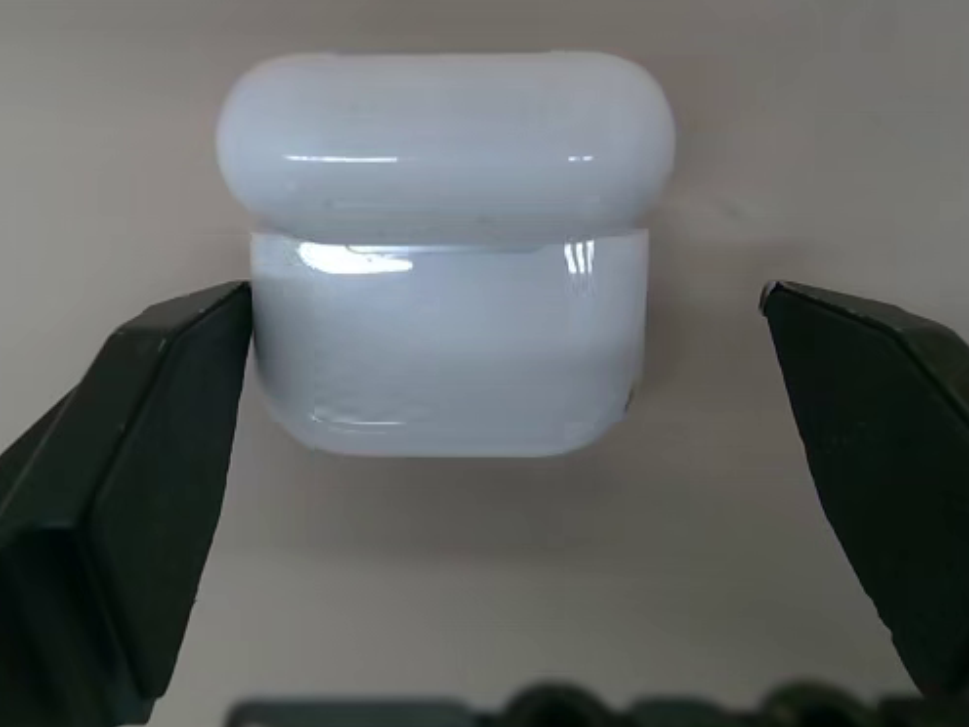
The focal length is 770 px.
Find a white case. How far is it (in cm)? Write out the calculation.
Location: (446, 256)
Endpoints: (444, 55), (444, 456)
Apparent size = 456 - 55 = 401 px
Physical size ≈ 4.6 cm
Depth = focal length · physical size / apparent size = 770 · 4.6 / 401 = 8.8 cm
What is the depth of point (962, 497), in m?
0.066
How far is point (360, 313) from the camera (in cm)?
9.0
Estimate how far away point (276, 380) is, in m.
0.093
